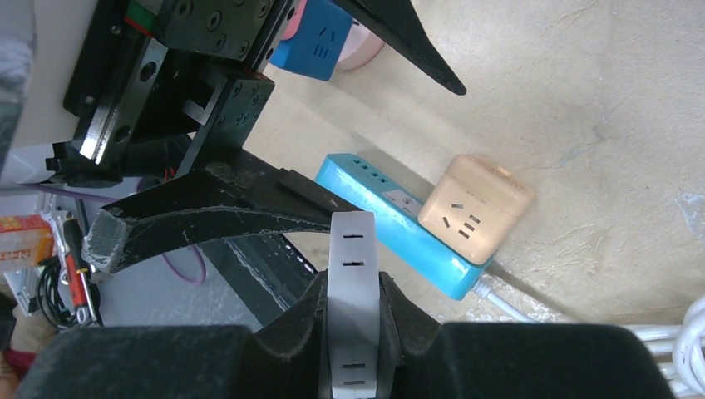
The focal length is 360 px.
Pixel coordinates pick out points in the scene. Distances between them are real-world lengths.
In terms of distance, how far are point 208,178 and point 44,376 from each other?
119mm

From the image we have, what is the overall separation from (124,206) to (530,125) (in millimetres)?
259

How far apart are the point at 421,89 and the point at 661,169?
176 mm

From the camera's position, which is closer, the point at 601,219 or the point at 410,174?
the point at 601,219

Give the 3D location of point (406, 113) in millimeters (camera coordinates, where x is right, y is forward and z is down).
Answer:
(41, 315, -80)

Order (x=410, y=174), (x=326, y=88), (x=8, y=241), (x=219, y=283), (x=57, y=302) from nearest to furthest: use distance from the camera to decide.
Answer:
(x=410, y=174)
(x=326, y=88)
(x=219, y=283)
(x=8, y=241)
(x=57, y=302)

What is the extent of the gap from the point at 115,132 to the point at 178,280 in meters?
0.487

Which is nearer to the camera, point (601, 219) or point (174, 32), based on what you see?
point (174, 32)

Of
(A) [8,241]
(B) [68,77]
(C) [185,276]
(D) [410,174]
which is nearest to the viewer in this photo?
(B) [68,77]

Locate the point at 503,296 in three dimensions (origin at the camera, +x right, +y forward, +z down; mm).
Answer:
(117, 292, 74)

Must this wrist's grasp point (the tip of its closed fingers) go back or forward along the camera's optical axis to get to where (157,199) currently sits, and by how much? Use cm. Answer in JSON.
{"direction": "back", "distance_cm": 3.0}

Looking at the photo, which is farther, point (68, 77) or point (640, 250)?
point (640, 250)

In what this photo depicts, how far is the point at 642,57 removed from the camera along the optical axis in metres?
0.226

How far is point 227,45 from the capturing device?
0.121 metres

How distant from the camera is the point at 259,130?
409 mm

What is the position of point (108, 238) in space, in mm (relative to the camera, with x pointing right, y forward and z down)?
(-73, 104, 10)

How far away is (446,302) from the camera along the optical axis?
1.046ft

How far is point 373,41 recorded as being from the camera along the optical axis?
30.2 cm

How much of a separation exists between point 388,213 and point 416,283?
90 mm

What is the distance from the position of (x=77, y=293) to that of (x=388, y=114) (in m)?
0.684

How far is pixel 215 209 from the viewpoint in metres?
0.129

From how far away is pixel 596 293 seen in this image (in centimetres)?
25.7

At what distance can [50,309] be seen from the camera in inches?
28.67

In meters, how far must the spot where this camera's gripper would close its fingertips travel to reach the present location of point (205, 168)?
0.075

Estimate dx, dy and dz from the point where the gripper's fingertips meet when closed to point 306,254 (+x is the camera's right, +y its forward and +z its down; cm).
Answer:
(-5.7, 25.0, 2.9)

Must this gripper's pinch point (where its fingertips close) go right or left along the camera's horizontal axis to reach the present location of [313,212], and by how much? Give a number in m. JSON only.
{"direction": "left", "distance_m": 0.019}

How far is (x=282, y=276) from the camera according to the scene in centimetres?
41.8
